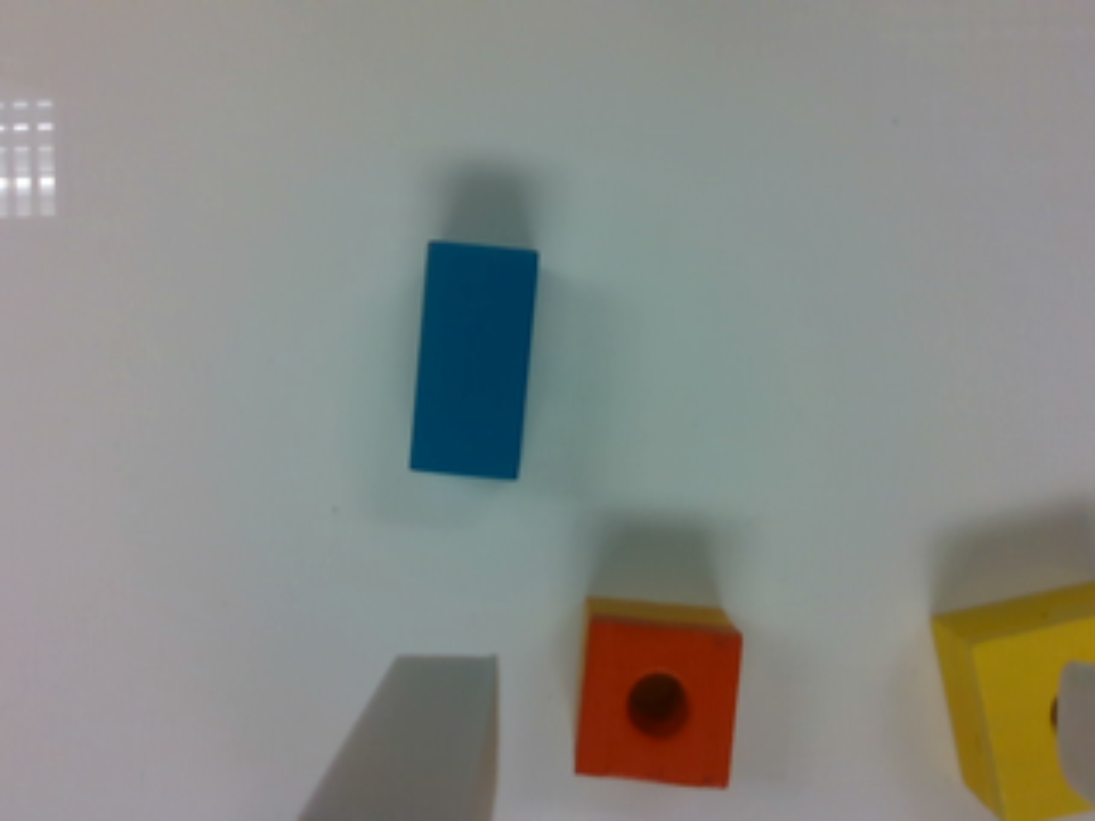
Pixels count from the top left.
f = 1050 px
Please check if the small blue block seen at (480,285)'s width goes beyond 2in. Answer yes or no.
no
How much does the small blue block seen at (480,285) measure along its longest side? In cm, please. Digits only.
6
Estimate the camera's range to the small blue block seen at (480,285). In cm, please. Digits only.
27
